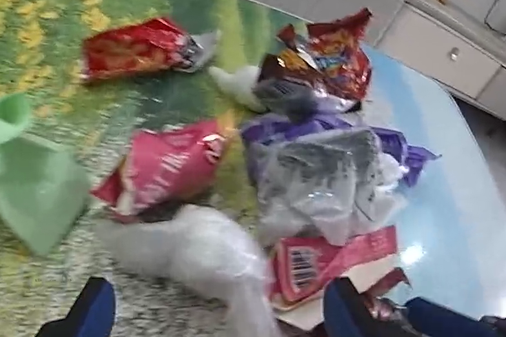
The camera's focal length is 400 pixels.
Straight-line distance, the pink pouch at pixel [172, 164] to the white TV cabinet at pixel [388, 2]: 126.8 cm.
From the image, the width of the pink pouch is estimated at 3.4 cm.
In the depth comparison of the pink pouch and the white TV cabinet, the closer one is the pink pouch.
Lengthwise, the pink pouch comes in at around 6.5 cm.
